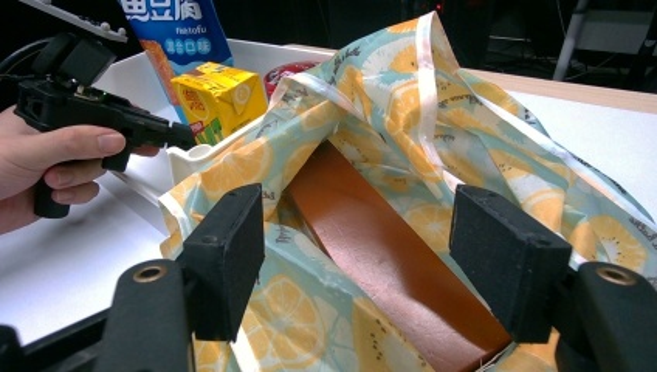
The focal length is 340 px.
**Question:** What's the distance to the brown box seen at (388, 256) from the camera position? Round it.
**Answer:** 0.17 m

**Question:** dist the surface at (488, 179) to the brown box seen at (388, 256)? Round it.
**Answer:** 0.09 m

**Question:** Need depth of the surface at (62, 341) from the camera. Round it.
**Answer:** 0.06 m

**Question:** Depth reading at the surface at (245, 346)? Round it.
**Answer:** 0.15 m

